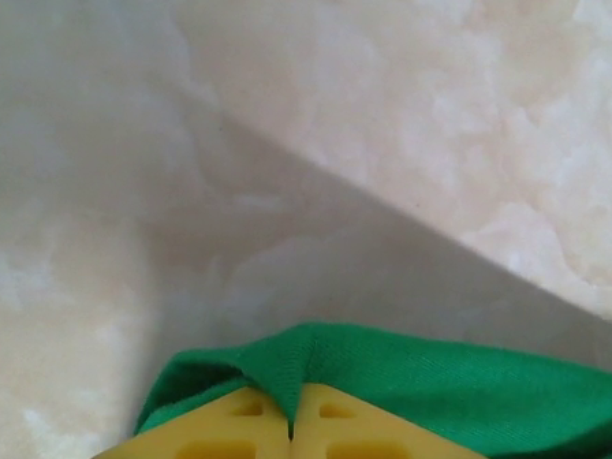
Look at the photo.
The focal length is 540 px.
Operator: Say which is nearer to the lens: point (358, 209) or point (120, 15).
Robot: point (120, 15)
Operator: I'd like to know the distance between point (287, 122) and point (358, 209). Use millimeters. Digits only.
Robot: 32
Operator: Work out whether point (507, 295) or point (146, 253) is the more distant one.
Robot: point (507, 295)
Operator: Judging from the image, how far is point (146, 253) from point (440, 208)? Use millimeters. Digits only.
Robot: 88
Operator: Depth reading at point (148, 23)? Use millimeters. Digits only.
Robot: 131
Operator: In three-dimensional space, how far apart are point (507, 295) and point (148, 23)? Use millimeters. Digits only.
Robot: 135
